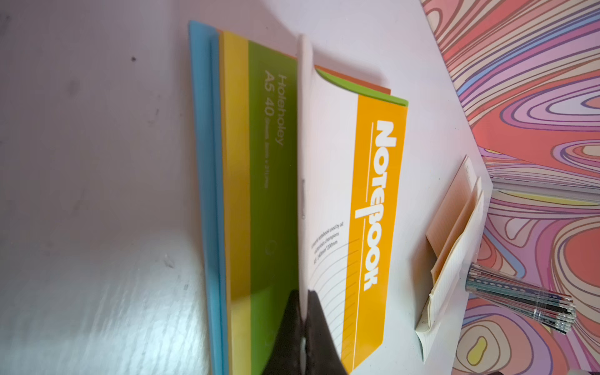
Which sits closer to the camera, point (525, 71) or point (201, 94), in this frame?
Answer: point (201, 94)
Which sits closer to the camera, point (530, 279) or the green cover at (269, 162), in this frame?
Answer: green cover at (269, 162)
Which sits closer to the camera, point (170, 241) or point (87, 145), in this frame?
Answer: point (87, 145)
